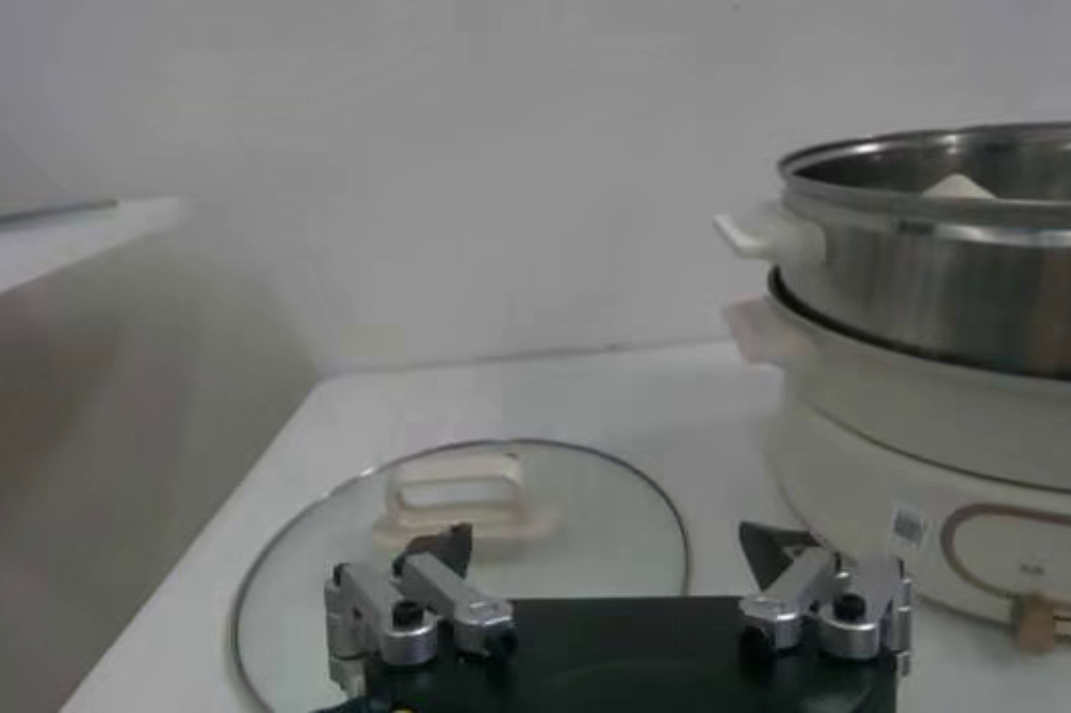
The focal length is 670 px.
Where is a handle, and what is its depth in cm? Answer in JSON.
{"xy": [766, 233], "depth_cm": 35.9}
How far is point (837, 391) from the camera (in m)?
0.362
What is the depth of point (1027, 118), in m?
0.641
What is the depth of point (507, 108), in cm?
63.4
